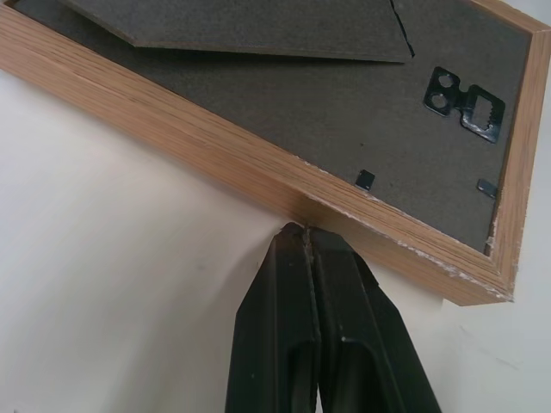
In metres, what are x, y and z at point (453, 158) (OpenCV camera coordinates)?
(0.056, -0.016, 0.106)

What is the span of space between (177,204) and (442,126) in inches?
3.54

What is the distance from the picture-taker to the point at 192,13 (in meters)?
0.096

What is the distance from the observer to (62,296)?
0.095 m

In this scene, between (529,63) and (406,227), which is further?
(529,63)

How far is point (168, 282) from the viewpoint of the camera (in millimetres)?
101

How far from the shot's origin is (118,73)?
0.089 meters

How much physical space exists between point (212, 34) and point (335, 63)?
4.0 centimetres

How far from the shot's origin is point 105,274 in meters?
0.099

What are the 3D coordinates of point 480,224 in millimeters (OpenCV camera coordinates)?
(60, 5, 99)

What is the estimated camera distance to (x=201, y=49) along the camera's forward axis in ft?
0.298

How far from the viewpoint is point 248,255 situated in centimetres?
10.7

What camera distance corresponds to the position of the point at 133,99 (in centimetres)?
8.7

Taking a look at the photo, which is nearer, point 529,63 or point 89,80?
point 89,80

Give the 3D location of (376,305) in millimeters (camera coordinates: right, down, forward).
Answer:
(20, 19, 65)

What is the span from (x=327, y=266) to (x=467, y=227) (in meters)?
0.052

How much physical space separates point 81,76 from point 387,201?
8.8 cm

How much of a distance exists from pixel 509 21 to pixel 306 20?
0.094 meters

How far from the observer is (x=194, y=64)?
0.308 ft
